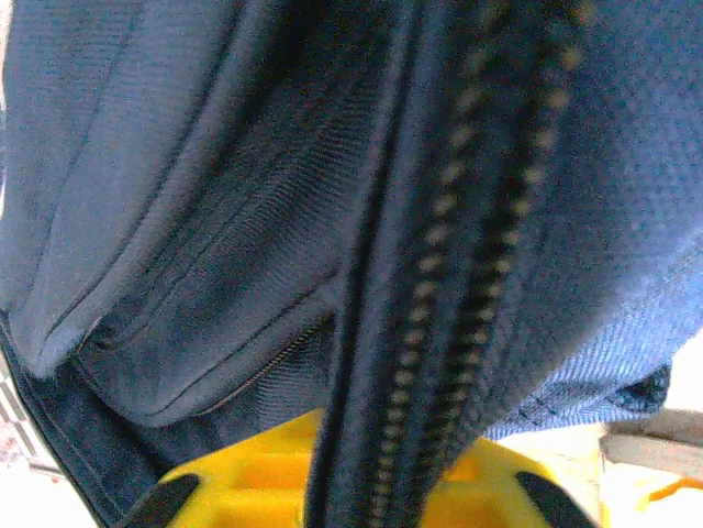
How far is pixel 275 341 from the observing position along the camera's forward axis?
0.113m

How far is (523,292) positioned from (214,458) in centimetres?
5.5

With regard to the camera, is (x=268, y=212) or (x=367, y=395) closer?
(x=367, y=395)

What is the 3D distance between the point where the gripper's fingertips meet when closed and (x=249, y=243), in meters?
0.052

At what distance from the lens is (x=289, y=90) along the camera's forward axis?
9.2 centimetres

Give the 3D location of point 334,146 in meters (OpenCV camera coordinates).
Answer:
(-0.004, -0.024, 0.089)

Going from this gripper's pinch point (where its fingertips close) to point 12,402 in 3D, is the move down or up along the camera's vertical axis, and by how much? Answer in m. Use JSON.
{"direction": "down", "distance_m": 0.087}

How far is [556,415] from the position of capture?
100 mm

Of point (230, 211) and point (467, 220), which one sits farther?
point (230, 211)

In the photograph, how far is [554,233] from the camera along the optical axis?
0.215ft

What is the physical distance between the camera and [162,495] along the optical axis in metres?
0.059

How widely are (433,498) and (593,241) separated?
0.146 ft

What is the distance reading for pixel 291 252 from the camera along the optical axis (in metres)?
0.103

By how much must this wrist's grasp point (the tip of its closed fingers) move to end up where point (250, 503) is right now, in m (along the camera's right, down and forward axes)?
(-0.015, -0.002, -0.034)

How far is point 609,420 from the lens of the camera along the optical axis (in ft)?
0.327

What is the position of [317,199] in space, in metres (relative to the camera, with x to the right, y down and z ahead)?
(-0.008, -0.014, 0.094)

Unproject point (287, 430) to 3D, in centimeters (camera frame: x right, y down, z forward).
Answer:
(-1.2, 3.0, 7.8)

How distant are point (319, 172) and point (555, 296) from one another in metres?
0.053

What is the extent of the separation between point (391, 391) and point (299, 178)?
0.177 ft

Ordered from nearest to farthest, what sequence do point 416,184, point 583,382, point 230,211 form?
1. point 416,184
2. point 583,382
3. point 230,211

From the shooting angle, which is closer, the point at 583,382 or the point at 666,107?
the point at 666,107

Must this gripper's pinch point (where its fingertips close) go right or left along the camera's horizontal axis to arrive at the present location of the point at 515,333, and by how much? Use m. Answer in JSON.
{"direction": "right", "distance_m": 0.024}

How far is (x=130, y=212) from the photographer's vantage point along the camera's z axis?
0.114 meters

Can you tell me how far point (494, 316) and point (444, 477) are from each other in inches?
1.05

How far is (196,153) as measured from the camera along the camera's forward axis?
99 millimetres

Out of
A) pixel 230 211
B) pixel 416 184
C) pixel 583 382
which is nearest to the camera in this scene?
pixel 416 184
